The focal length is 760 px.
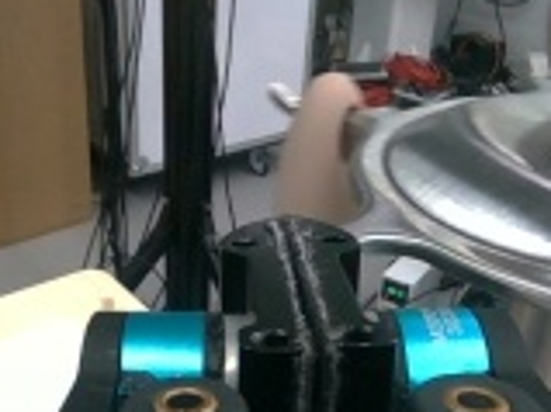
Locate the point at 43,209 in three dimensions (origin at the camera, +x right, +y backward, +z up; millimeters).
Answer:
(-690, -2184, -11)

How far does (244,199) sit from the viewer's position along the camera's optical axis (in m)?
2.523

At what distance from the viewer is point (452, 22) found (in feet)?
11.655

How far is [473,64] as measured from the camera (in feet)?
10.975

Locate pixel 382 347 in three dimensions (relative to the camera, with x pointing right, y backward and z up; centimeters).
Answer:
(1.1, -8.2, -1.5)

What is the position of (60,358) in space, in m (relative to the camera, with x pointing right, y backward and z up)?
(-0.201, -0.681, -0.143)

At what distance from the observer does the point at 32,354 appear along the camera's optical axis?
0.682 meters

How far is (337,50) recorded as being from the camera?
10.651 feet

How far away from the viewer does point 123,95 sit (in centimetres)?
167.6

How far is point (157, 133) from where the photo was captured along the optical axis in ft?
7.505

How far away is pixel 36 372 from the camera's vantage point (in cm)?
66.2

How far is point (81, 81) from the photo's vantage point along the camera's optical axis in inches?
83.57
